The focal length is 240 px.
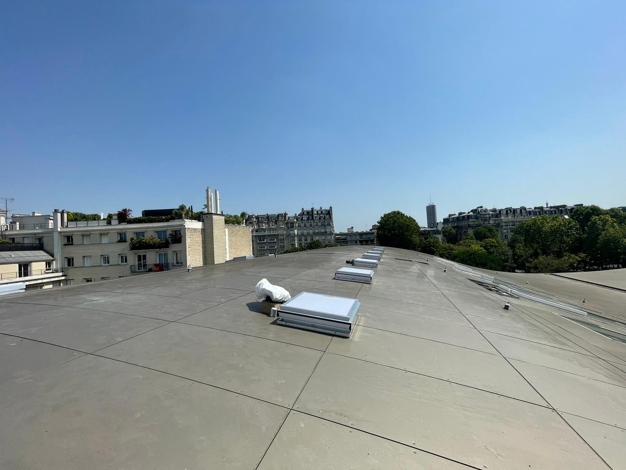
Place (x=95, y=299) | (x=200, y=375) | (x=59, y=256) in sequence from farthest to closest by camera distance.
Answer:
(x=59, y=256) > (x=95, y=299) > (x=200, y=375)

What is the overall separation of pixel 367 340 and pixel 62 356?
451 cm

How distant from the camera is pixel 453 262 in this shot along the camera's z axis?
2494 cm

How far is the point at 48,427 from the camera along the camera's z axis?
6.89 ft

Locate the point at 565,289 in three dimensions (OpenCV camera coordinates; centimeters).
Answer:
(1621, 347, 1541)

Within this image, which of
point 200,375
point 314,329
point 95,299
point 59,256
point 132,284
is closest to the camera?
point 200,375

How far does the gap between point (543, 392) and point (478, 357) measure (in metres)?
0.81

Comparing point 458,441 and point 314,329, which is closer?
point 458,441

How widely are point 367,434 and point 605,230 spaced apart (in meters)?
60.0

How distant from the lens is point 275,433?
2.15m

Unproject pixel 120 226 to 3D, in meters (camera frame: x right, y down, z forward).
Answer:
(-23.08, -0.96, 28.81)

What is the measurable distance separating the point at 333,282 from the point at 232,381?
631cm

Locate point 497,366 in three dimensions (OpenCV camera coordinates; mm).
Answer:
(2809, 2001, 3656)

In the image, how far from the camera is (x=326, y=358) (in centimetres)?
353

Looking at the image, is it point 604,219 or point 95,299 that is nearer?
point 95,299

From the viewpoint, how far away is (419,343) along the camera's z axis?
4223 millimetres

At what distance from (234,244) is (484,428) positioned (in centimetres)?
3025

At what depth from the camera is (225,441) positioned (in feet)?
6.70

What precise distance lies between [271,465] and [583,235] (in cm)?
6648

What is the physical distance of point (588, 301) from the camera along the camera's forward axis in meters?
12.3

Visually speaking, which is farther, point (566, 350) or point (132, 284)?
point (132, 284)

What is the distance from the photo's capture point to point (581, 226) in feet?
165

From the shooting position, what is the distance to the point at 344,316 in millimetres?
4277
